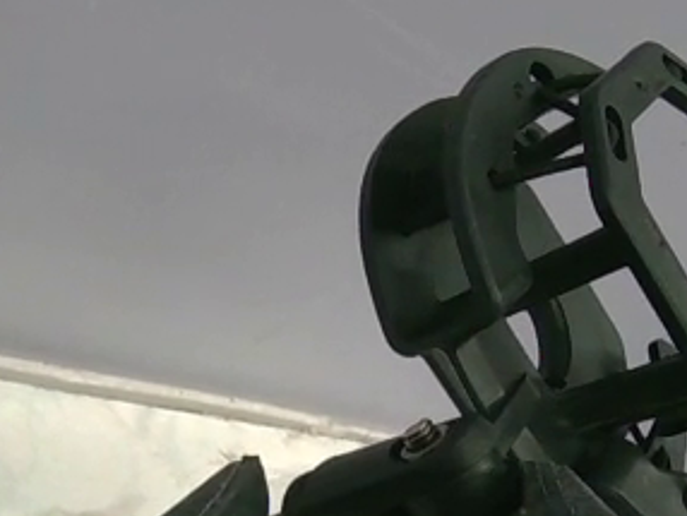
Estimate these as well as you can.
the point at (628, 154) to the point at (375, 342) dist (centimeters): 34
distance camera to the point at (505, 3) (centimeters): 30
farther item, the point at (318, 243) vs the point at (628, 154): point at (318, 243)
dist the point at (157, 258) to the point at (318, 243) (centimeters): 7
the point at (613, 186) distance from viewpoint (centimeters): 16
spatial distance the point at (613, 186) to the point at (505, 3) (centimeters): 16
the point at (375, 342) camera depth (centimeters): 50
